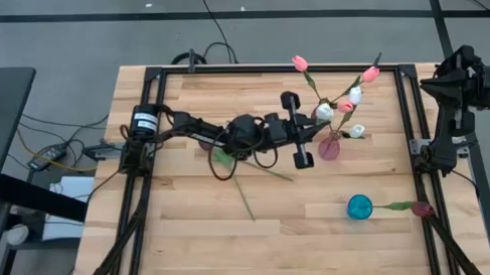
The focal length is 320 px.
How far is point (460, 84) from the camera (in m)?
0.659
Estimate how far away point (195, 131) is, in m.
0.731
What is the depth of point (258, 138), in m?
0.763
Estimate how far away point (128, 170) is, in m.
0.923
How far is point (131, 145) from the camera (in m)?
0.796
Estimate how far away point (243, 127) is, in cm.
73.2
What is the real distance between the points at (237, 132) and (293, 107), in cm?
14.9
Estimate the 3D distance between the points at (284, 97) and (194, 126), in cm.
21.8
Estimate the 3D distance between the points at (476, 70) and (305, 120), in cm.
43.8
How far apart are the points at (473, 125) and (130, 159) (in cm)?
83.3
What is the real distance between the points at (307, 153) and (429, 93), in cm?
30.4
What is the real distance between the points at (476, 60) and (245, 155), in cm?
65.1
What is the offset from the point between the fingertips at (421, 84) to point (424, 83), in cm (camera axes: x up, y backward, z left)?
0.2, -0.4, -0.8
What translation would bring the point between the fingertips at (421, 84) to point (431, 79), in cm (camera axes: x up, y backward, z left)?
1.0, 0.5, -1.8
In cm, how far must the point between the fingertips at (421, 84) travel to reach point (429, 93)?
2.5
